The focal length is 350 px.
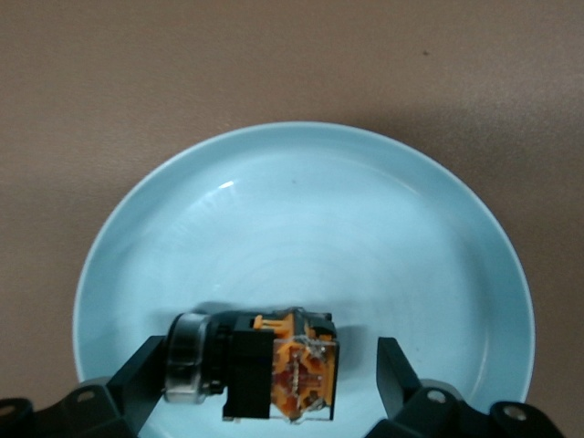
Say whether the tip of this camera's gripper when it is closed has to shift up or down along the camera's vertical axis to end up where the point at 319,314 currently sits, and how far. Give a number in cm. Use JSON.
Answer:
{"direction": "up", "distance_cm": 2.2}

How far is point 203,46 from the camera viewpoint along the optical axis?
14.3 cm

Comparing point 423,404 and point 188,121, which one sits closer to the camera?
point 423,404

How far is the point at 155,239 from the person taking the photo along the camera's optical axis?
0.493ft

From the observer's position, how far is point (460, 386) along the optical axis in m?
0.154

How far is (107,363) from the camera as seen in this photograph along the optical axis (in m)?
0.156

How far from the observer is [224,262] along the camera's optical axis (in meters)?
0.154

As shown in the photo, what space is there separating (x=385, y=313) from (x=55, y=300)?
6.04 inches

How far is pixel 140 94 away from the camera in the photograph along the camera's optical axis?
0.484 feet

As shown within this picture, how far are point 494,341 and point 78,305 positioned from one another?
17.3 centimetres

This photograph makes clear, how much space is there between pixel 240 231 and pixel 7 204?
0.351 feet

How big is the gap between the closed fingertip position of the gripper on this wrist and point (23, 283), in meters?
0.122

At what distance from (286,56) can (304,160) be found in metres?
0.043

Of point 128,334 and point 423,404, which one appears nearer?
point 423,404

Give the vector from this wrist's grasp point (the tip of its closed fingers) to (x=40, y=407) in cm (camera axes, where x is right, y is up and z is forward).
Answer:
(-11.7, -3.0, 1.2)

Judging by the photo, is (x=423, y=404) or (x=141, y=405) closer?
(x=423, y=404)

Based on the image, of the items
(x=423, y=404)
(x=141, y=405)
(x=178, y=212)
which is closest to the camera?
(x=423, y=404)

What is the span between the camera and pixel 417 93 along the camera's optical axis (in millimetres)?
144

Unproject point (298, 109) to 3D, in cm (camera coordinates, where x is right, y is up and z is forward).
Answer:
(0.2, 4.7, 14.6)

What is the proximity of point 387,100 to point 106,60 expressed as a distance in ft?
0.385

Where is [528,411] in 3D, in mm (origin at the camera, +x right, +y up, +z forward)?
(64, -51, 96)

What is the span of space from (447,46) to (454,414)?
0.433 feet

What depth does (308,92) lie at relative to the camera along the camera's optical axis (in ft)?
0.476

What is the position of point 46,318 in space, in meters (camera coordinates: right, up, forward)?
(-0.119, -0.046, 0.167)

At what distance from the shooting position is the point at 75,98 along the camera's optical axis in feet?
0.488

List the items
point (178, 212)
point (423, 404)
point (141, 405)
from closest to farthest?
1. point (423, 404)
2. point (141, 405)
3. point (178, 212)

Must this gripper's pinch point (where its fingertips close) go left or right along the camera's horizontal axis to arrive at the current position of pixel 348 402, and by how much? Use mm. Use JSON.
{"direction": "right", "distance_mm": 35}
